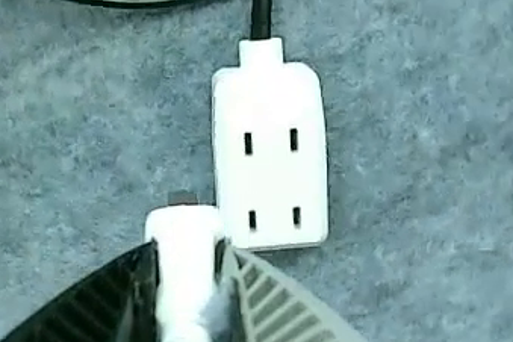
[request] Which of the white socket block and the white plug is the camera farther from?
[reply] the white socket block
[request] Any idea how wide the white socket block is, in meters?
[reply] about 0.030 meters
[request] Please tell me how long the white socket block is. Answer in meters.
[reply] about 0.057 meters
